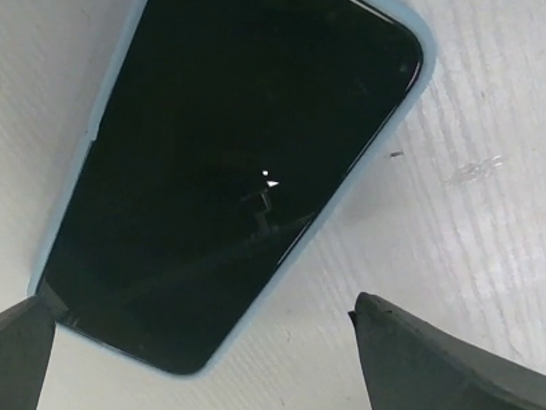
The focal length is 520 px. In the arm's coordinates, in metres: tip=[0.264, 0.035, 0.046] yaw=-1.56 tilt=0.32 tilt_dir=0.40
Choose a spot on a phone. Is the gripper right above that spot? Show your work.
Phone: pixel (264, 64)
Where the gripper would land: (213, 253)
Error right in the picture ≈ 0.014 m
Error up in the picture ≈ 0.061 m
Picture right, in the arm's axes = (cos(yaw), sin(yaw)) = (cos(-1.56), sin(-1.56)) = (0.011, -1.000)
Picture up, in the arm's axes = (-sin(yaw), cos(yaw)) = (1.000, 0.011)
Move = error right × picture right + error up × picture up = 0.014 × (0.011, -1.000) + 0.061 × (1.000, 0.011) = (0.061, -0.013) m
Goal = tip + move = (0.264, 0.035) + (0.061, -0.013) = (0.325, 0.022) m
Length of the move = √(0.061² + (-0.013)²) = 0.062 m
Lined up (within 0.02 m)? 0.062 ≥ 0.02, so no
